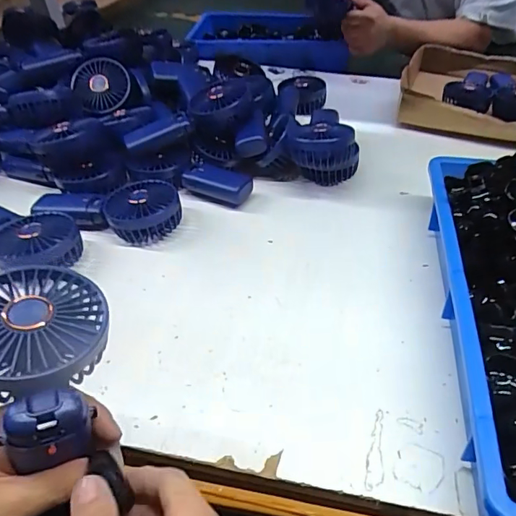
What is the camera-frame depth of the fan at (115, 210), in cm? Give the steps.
Opposite edges: (32, 213), (178, 193)
Physical size parallel to the image plane ≈ 18.0 cm
Size in the image = √((178 − 32)² + (213 − 193)²) = 147 px
Focal length ≈ 470 px
Distance = focal length × physical size ÷ size in the image = 470 × 18.0 ÷ 147 = 57.6 cm
